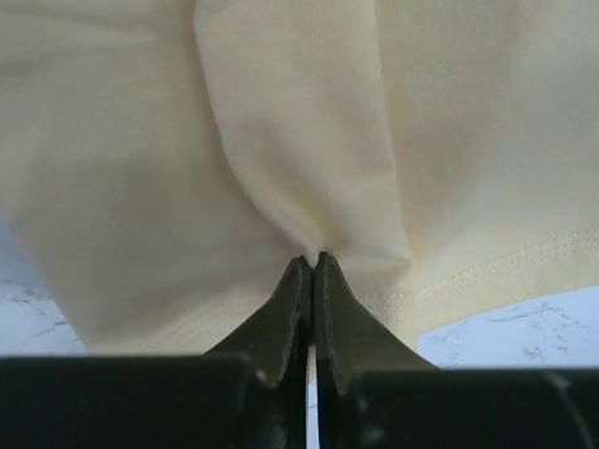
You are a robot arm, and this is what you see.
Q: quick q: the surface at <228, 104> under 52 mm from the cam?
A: nope
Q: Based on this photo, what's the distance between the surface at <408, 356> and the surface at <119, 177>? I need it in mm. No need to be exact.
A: 95 mm
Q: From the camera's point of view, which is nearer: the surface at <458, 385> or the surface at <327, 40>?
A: the surface at <458, 385>
